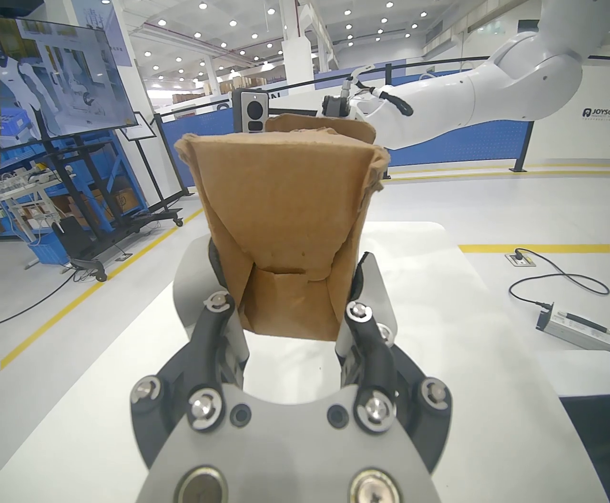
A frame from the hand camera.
**Question:** How far from the camera would you say the surface at (471, 156) is? Give it in centimetres. Round it. Say it as you would aloud.
**Answer:** Two hundred forty-five centimetres.

**Question:** how far is it the surface at (372, 9) to the surface at (400, 133)
Give it in centimetres. Round it. Say it as you would aloud.
**Answer:** Six hundred ninety-six centimetres.

**Question:** Checking: how far is the surface at (219, 24) from my camera right now? Give it in centimetres. Round it. Say it as you would aloud.
**Answer:** Four hundred ten centimetres.

**Question:** Check the photo: how much farther is the surface at (162, 187) than the surface at (510, 454)? Give it in centimetres. Round it. Say it as you would aloud.
**Answer:** Two hundred ninety-three centimetres.

**Question:** From the camera, how far is the surface at (400, 133)? Give it in centimetres. Round it. Say it as you would aloud.
**Answer:** Thirty-two centimetres.

**Question:** The surface at (372, 9) or the surface at (480, 43): which one is nearer the camera?
**Answer:** The surface at (480, 43).

**Question:** In three-dimensional space, how far apart are the surface at (480, 43) and the surface at (219, 24)? Give it in centimetres. Round it. Say it as you would aloud.
**Answer:** Five hundred ten centimetres.

